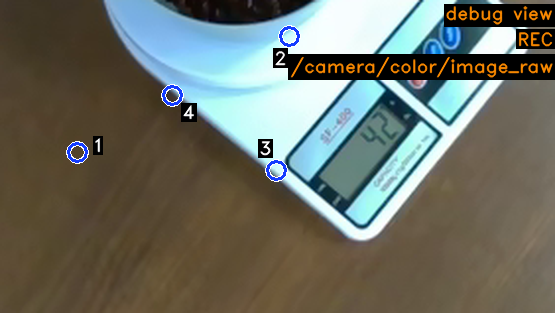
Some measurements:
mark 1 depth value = 36.5 centimetres
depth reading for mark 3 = 33.4 centimetres
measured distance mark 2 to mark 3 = 6.7 centimetres
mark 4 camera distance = 36.9 centimetres
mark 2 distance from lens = 32.2 centimetres
